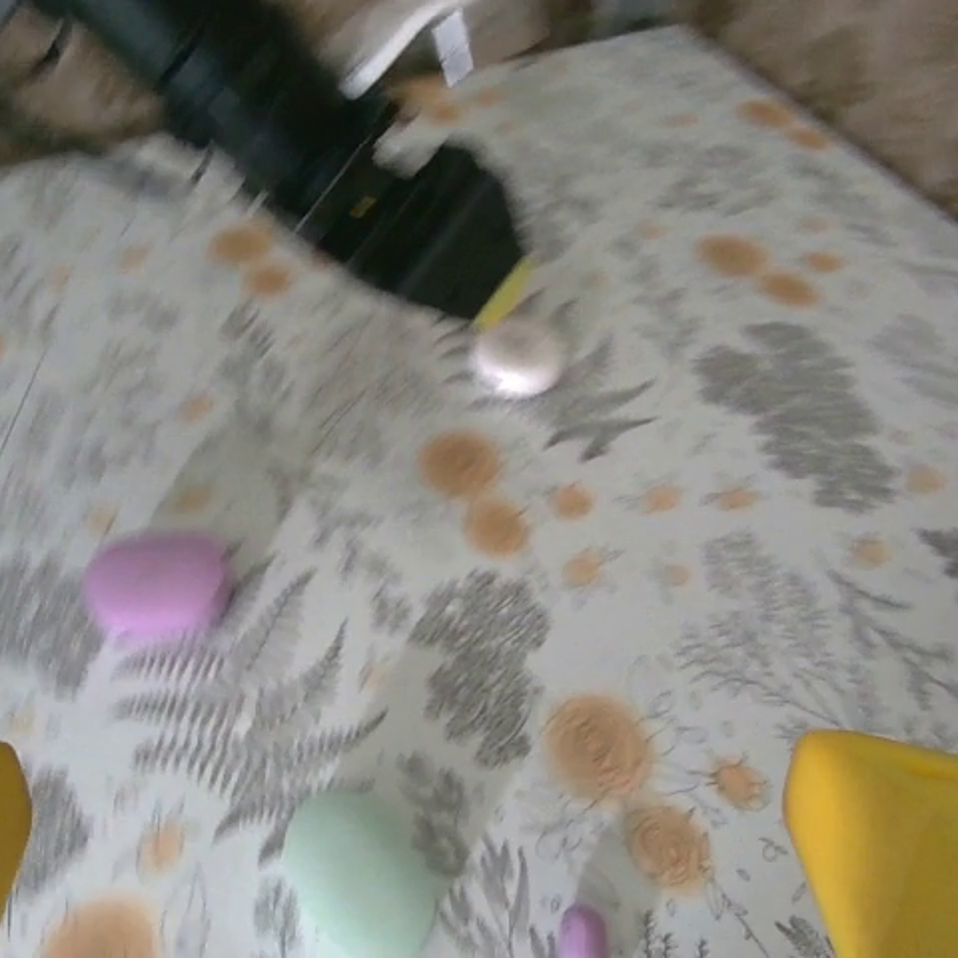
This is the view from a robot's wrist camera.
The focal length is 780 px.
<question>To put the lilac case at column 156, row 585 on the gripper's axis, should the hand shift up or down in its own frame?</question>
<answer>down</answer>
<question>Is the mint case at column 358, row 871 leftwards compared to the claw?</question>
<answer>yep</answer>
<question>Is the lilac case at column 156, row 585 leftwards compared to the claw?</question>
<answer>yep</answer>
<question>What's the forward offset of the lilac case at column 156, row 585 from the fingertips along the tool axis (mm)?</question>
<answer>204 millimetres</answer>
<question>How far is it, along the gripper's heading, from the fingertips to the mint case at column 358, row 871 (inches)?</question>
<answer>4.3 inches</answer>
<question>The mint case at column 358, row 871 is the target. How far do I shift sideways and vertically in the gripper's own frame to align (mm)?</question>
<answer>left 13 millimetres; down 156 millimetres</answer>
